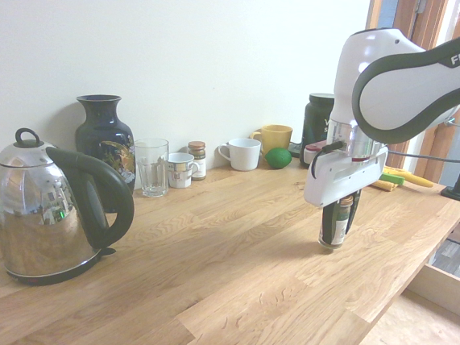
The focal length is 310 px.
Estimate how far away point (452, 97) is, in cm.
32.0
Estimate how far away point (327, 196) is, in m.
0.51
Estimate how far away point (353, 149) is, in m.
0.49
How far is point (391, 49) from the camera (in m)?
0.43
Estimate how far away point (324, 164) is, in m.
0.48
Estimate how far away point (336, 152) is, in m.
0.50
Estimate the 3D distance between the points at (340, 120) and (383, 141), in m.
0.11
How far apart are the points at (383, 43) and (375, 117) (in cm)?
13.9
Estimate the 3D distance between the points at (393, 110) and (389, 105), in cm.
0.7
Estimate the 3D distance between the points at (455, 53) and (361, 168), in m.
0.26
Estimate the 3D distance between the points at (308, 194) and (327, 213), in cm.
8.6
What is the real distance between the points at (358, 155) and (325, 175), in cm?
7.7
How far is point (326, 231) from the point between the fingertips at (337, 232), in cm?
3.1
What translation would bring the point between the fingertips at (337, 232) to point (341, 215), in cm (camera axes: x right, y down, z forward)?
1.1, -3.3, 0.5
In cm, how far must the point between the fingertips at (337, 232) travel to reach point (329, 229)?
3.6
